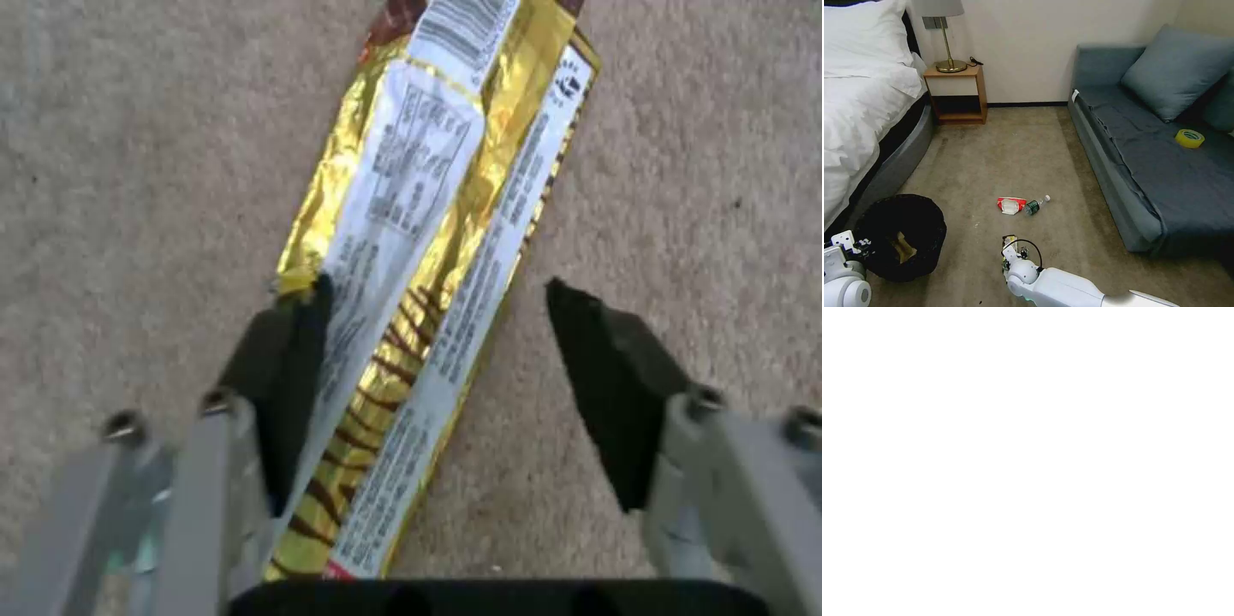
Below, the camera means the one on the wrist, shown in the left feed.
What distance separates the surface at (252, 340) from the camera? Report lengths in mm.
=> ~89 millimeters
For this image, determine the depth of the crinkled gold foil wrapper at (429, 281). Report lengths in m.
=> ~0.117 meters
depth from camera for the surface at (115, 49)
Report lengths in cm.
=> ~12.2 centimeters
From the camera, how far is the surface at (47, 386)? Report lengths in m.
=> ~0.111 meters
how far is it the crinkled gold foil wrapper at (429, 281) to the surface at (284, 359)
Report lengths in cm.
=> ~4.7 centimeters
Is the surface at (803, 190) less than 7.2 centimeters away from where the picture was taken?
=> nope
